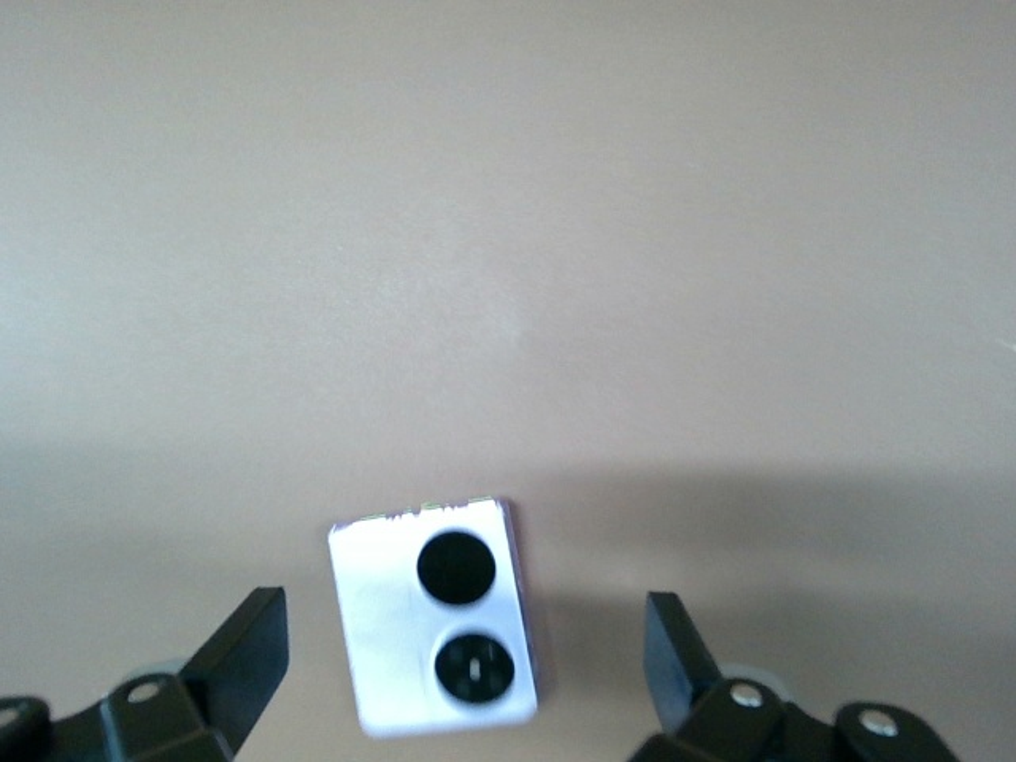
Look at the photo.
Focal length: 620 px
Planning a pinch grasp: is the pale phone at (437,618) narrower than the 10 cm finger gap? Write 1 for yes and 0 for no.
1
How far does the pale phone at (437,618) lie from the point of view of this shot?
~23.7 cm.
